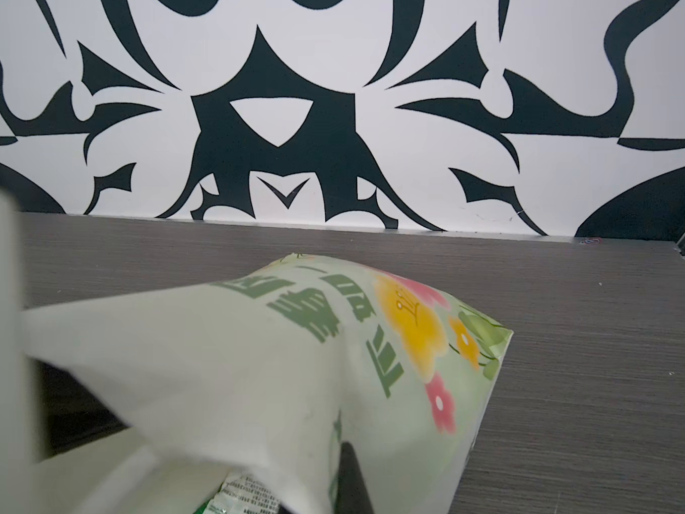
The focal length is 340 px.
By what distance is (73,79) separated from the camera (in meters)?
0.48

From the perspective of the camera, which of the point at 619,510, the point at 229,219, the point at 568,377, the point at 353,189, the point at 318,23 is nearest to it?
the point at 619,510

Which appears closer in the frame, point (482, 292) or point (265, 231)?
point (482, 292)

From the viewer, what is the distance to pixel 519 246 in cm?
48.0

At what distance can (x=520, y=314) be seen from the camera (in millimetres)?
395

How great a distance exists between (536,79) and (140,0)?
0.48 metres

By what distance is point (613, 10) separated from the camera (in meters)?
0.35

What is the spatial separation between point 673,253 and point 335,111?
0.49 meters

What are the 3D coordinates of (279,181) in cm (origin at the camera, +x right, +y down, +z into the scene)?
(-10.0, -11.1, 53.4)

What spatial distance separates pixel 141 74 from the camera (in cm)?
46.7

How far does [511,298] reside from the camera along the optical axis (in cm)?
41.4

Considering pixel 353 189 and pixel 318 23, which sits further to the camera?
pixel 353 189

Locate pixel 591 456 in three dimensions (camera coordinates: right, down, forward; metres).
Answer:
(0.214, 0.160, 0.287)

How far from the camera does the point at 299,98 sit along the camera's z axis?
17.92 inches

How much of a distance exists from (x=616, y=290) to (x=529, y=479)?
263mm

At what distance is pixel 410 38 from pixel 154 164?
0.42 meters

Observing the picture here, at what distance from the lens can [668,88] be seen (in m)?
0.39

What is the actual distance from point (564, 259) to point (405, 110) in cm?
28.5

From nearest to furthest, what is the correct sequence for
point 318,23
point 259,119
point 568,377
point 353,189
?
point 568,377 < point 318,23 < point 259,119 < point 353,189

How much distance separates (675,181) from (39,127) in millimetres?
927

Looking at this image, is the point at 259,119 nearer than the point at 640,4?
No

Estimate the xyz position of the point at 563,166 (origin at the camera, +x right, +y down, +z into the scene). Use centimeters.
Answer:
(29.5, -11.3, 45.5)

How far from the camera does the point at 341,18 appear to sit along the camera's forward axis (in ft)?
1.29
